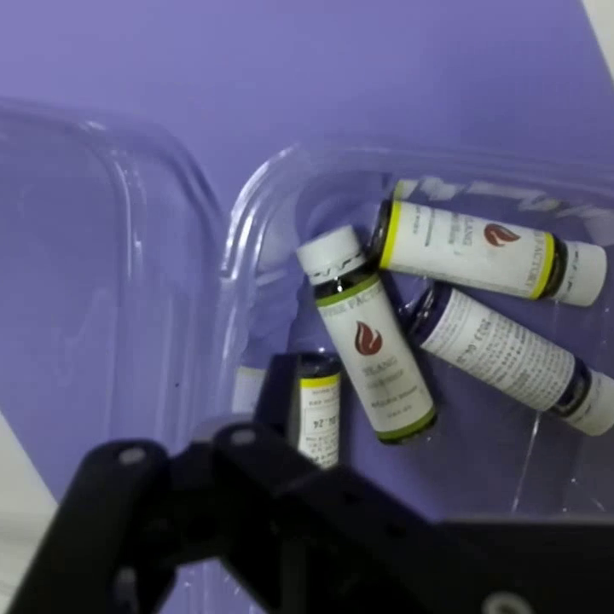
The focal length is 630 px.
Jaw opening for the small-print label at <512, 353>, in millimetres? 23mm.
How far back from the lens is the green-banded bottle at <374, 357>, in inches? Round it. 9in.
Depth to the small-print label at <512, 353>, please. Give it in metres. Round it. 0.22m.
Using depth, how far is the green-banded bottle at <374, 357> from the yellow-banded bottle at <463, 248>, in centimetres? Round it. 5cm.
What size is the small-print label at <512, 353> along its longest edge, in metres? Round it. 0.05m.
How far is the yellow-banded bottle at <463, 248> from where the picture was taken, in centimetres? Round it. 21cm.
